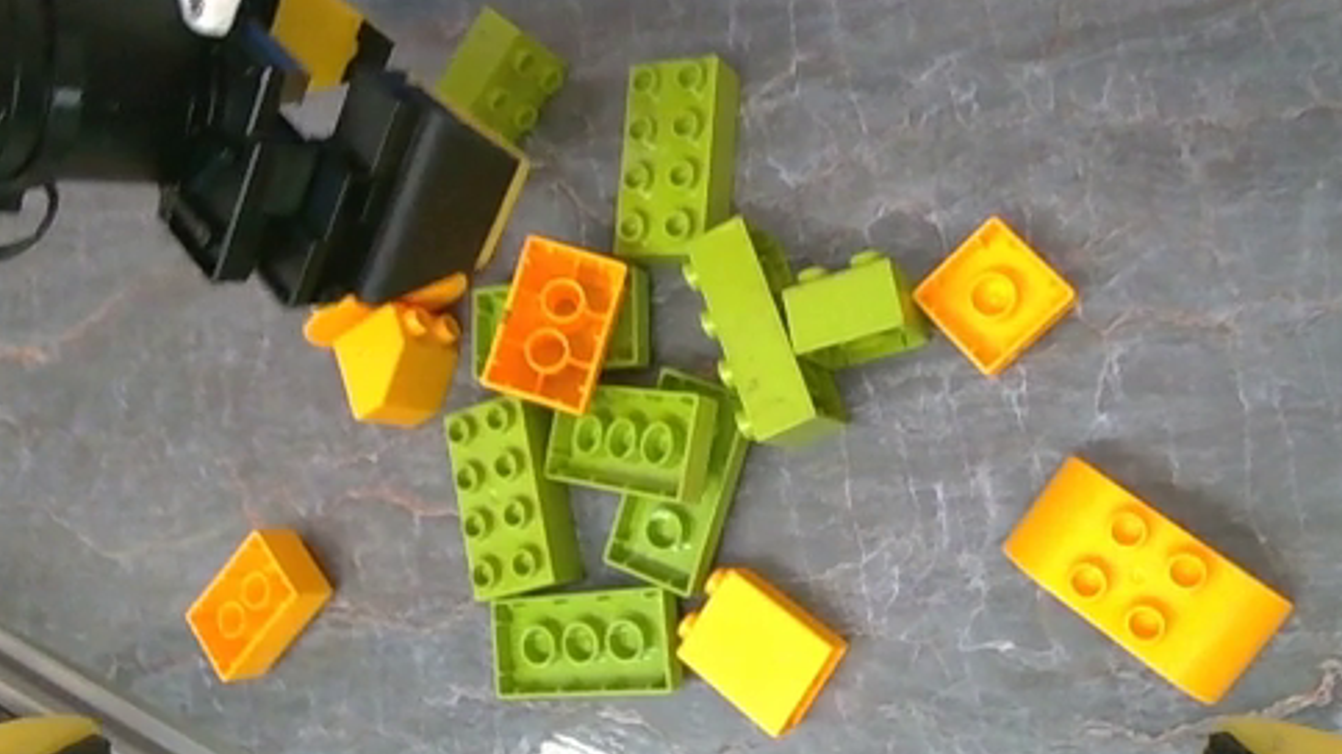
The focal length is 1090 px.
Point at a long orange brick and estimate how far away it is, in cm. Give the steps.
Position in the image: (1143, 577)
Endpoints: (1108, 636), (1181, 527)
Size in the image = sqrt((1181 - 1108)^2 + (636 - 527)^2) = 131 px
Real size ≈ 3.2 cm
Distance from the camera = focal length * real size / size in the image = 1090 * 3.2 / 131 = 26.6 cm
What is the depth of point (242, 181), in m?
0.26
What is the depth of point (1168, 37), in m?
0.30
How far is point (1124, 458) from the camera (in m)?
0.29
